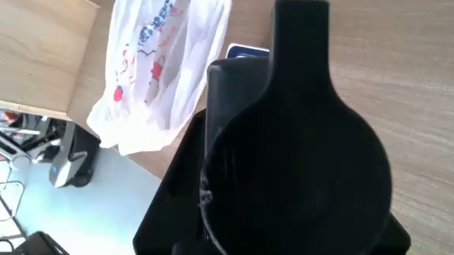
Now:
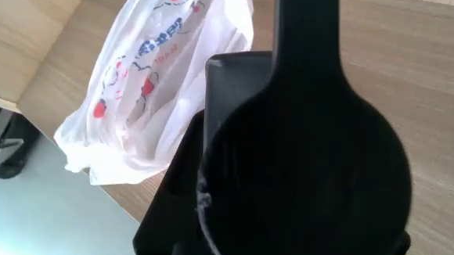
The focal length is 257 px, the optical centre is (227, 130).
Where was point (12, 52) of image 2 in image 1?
[54, 70]
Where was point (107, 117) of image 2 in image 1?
[126, 100]
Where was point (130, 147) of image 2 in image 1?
[151, 124]
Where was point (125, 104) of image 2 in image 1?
[139, 87]
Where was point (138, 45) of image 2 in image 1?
[138, 32]
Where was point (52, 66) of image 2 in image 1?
[86, 75]
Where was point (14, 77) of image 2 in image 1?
[60, 91]
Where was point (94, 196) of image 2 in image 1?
[151, 190]
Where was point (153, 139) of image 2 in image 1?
[168, 112]
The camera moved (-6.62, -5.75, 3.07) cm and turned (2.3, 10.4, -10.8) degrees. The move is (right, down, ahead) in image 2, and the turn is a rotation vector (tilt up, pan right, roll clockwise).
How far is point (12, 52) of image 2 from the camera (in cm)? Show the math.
In image 1: (54, 70)
Lens distortion: small
Corrected for the turn = (54, 70) rotated by (-2.3, -10.4, 10.8) degrees = (-5, 32)
Disparity in y = 32 − 52 = -20 px
Pixels from centre = 32 − 130 = -98 px
Depth = (focal length × move down − pixels from centre × move ahead) / disparity = (257 × (-5.75) − (-98) × 3.07) / (-20) = (-1477.75 − (-300.86)) / (-20) = -1176.89 / (-20) = 58.8 cm
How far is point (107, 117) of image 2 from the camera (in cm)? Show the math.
In image 1: (126, 100)
Lens distortion: small
Corrected for the turn = (126, 100) rotated by (-2.3, -10.4, 10.8) degrees = (76, 83)
Disparity in y = 83 − 117 = -34 px
Pixels from centre = 83 − 130 = -47 px
Depth = (focal length × move down − pixels from centre × move ahead) / disparity = (257 × (-5.75) − (-47) × 3.07) / (-34) = (-1477.75 − (-144.29)) / (-34) = -1333.46 / (-34) = 39.2 cm
